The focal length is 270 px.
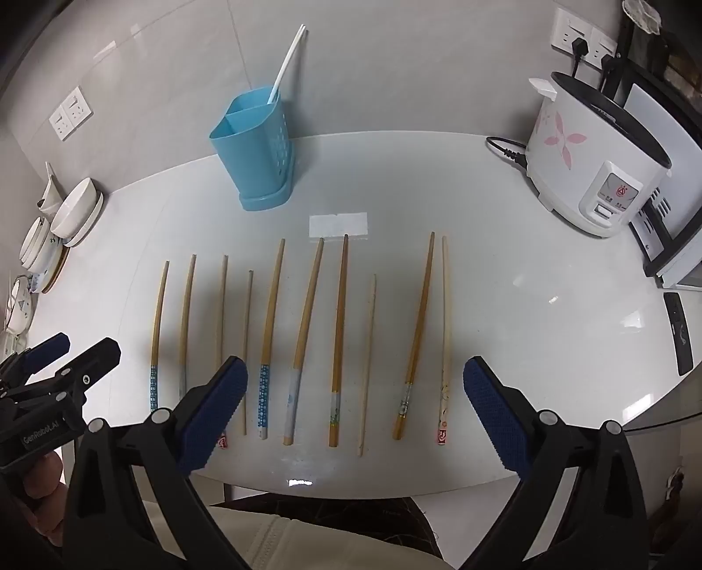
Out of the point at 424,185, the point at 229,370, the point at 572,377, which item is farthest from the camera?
the point at 424,185

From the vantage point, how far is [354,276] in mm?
309

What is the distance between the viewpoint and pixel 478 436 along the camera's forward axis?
0.219 meters

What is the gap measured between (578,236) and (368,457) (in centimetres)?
43.4

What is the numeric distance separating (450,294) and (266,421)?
0.788ft

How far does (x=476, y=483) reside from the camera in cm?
19.5

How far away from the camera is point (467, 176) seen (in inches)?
15.08

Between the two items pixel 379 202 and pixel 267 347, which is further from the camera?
pixel 379 202

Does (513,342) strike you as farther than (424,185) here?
No

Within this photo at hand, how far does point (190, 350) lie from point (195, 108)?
42.7 centimetres

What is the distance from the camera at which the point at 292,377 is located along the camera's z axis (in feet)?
0.848

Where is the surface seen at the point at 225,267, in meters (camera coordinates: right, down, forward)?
(-0.174, -0.024, 0.324)

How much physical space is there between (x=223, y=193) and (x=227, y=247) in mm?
126

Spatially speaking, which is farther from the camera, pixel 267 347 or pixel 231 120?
pixel 231 120

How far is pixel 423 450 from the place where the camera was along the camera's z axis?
21.8 centimetres

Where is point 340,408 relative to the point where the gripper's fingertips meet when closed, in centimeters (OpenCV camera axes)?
(-1.8, 8.2, 11.3)

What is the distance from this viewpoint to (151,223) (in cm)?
38.5

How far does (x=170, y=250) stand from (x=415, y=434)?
422 millimetres

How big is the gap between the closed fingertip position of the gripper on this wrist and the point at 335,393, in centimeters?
14.0

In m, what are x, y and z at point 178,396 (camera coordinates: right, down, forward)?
(-0.212, 0.131, 0.248)

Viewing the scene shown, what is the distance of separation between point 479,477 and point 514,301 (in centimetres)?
20.2

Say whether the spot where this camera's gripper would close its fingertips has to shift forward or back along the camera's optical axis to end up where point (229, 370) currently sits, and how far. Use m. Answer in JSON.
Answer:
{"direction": "back", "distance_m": 0.038}

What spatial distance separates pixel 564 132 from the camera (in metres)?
0.237

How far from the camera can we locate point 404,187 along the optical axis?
14.70 inches

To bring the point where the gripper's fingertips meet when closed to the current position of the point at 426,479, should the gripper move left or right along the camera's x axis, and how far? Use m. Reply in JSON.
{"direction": "right", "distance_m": 0.064}

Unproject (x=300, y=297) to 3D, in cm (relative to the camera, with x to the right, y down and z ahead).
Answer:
(-6.4, 1.3, 30.0)

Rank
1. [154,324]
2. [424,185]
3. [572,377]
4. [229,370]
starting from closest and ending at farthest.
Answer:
[229,370] < [572,377] < [154,324] < [424,185]
